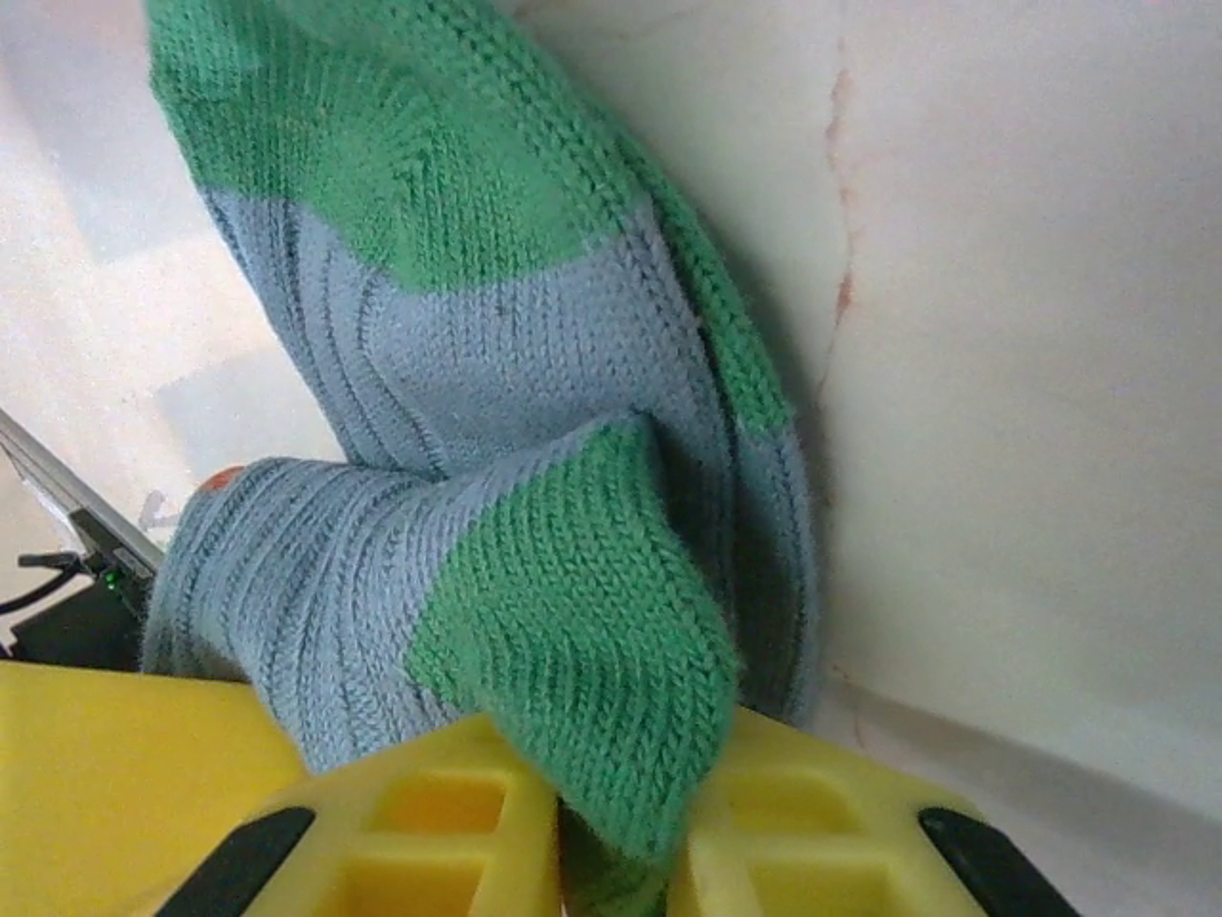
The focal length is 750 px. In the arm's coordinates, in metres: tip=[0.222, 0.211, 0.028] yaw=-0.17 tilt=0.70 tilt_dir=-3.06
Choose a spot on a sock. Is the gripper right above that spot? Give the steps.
Sock: at (478, 344)
Where the gripper would land: (702, 636)
Gap right in the image: about -0.028 m
Gap up in the image: about 0.041 m
Image right, in the arm's axes = (cos(yaw), sin(yaw)) = (cos(-0.17), sin(-0.17)) = (0.986, -0.169)
Image up, in the arm's axes = (-sin(yaw), cos(yaw)) = (0.169, 0.986)
Move = gap right * image right + gap up * image up = -0.028 * (0.986, -0.169) + 0.041 * (0.169, 0.986) = (-0.021, 0.045) m
New position = tip + move = (0.222, 0.211) + (-0.021, 0.045) = (0.201, 0.256) m
Distance to move = sqrt((-0.021)^2 + 0.045^2) = 0.050 m
Lined up (within 0.02 m)? 0.050 >= 0.02, so no
